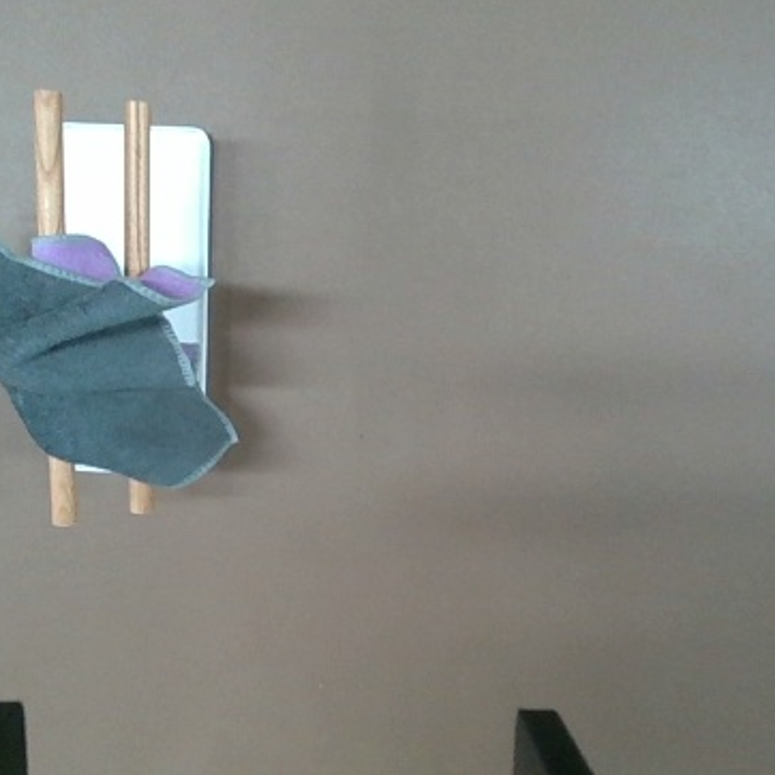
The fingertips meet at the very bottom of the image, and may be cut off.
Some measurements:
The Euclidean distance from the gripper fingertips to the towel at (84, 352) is 32.6 cm.
